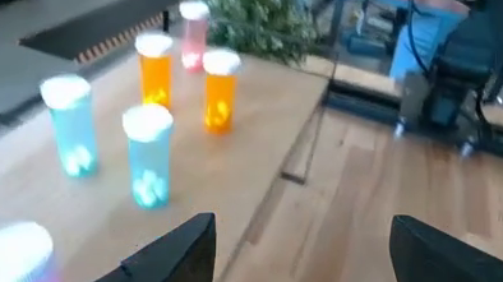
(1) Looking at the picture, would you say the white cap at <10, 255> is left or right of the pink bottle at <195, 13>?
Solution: left
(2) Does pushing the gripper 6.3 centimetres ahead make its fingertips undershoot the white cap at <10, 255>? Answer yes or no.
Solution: no
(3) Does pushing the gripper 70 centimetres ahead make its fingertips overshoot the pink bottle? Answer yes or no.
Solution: yes
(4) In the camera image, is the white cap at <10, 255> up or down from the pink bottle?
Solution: down
